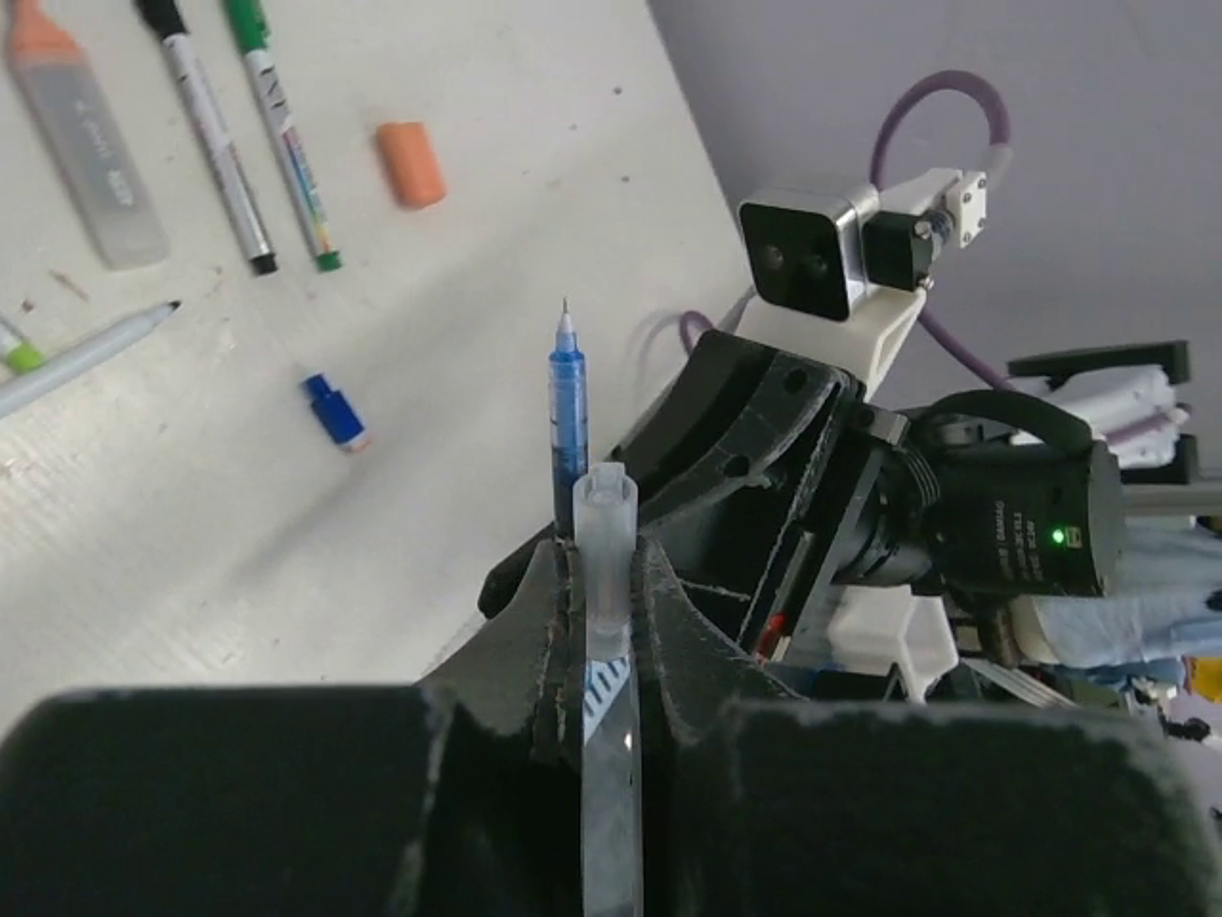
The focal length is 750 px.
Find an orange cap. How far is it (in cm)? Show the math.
Location: (409, 157)
Endpoints: (398, 124), (425, 205)
Size in pixels = √((425 - 398)² + (205 - 124)²) = 85 px
Actual size ≈ 4.2 cm
Distance from the camera = focal length × actual size / size in pixels = 750 × 4.2 / 85 = 37.1 cm
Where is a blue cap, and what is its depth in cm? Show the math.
Location: (329, 402)
Endpoints: (310, 376), (358, 448)
Size in pixels = √((358 - 310)² + (448 - 376)²) = 87 px
Actual size ≈ 3.9 cm
Distance from the camera = focal length × actual size / size in pixels = 750 × 3.9 / 87 = 33.6 cm
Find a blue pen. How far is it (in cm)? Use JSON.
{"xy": [566, 363], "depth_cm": 18.7}
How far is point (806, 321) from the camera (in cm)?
26.0
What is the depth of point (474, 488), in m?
0.423
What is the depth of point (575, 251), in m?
0.503
